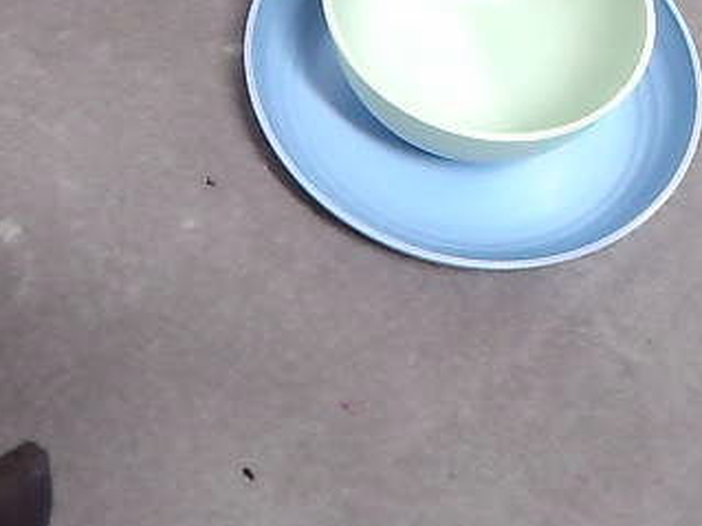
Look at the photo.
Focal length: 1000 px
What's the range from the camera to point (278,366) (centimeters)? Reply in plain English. In this image, the depth of point (278,366) is roughly 38.9 cm.
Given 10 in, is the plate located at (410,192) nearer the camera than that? no
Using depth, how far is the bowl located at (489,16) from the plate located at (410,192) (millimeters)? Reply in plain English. In the real scene, the bowl located at (489,16) and the plate located at (410,192) are separated by 102 mm, point to point.
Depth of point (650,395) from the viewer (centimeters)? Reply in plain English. Looking through the camera, point (650,395) is about 39.7 cm away.
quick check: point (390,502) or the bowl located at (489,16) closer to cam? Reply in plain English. Out of point (390,502) and the bowl located at (489,16), closest to the camera is point (390,502).
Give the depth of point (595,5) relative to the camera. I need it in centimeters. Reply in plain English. Along the camera's viewing axis, point (595,5) is 43.1 cm out.
